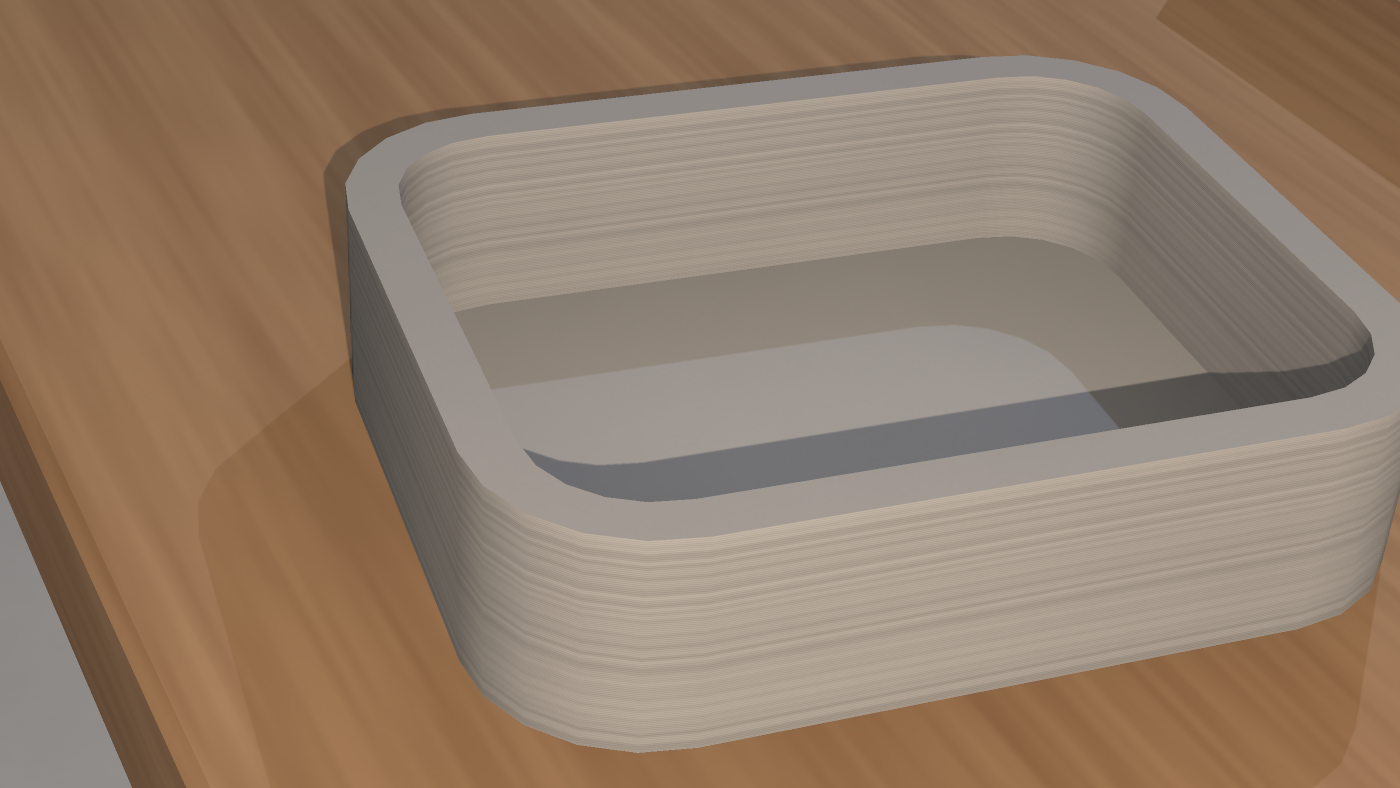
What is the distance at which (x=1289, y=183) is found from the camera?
1.335 feet

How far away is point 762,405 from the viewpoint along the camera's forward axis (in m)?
0.338

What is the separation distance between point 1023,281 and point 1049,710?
0.096 metres

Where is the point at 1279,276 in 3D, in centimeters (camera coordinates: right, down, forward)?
(7.9, -1.6, 32.8)

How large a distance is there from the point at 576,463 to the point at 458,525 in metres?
0.044

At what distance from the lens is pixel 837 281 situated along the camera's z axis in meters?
0.367

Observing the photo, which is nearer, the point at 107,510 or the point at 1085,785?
the point at 1085,785

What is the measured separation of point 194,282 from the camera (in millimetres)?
363

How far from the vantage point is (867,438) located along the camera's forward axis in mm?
332

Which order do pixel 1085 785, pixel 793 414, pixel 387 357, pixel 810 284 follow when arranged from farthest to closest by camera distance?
pixel 810 284
pixel 793 414
pixel 387 357
pixel 1085 785

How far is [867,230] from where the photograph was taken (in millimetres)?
372

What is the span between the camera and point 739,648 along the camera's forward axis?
0.276 m

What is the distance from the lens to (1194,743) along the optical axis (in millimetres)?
287

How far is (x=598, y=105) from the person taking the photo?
1.149 ft

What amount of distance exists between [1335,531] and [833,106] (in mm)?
102

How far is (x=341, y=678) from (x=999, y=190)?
141 mm

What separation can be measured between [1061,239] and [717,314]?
6.0cm

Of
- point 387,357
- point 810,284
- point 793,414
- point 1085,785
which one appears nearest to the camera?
point 1085,785

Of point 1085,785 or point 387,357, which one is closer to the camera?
point 1085,785

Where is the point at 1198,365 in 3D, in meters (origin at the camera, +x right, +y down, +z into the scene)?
(0.073, -0.004, 0.352)

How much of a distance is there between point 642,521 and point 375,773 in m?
0.044

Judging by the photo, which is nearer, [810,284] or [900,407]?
[900,407]

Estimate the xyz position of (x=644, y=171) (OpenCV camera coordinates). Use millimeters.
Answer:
(-8, -33, 353)
